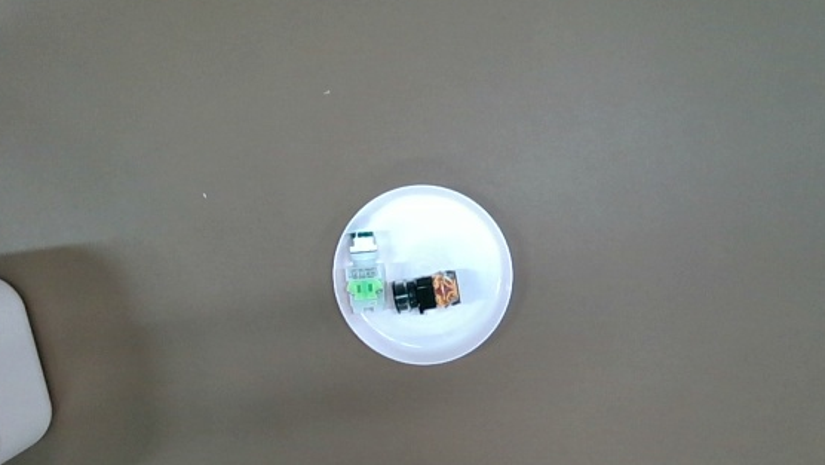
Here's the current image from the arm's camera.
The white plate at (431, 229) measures 185 millimeters across.
